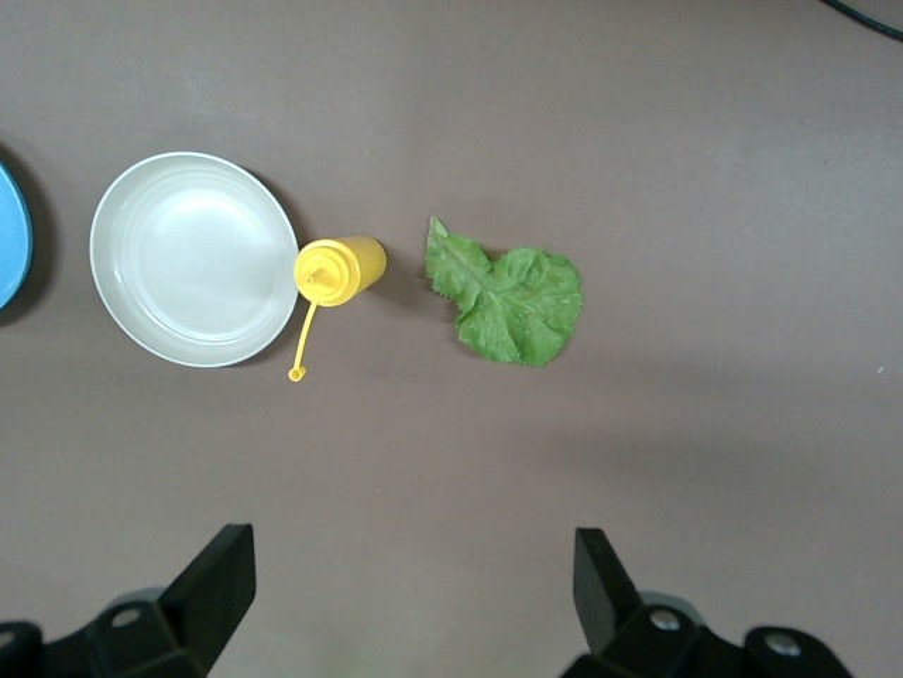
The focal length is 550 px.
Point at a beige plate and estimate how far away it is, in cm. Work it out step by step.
Location: (191, 257)
Opposite edges: (193, 153), (193, 366)
Span in pixels = 366 - 153 = 213 px
Real span ≈ 19.7 cm
Depth = focal length · real span / span in pixels = 550 · 19.7 / 213 = 50.9 cm
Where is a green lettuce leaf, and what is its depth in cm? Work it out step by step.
Location: (508, 301)
Opposite edges: (429, 279), (574, 322)
Span in pixels = √((574 - 429)² + (322 - 279)²) = 151 px
Real span ≈ 14.4 cm
Depth = focal length · real span / span in pixels = 550 · 14.4 / 151 = 52.5 cm
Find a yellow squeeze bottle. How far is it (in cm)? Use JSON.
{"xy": [337, 269], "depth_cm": 37.4}
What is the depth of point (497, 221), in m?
0.51
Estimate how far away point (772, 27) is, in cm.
46.4
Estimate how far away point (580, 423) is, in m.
0.55
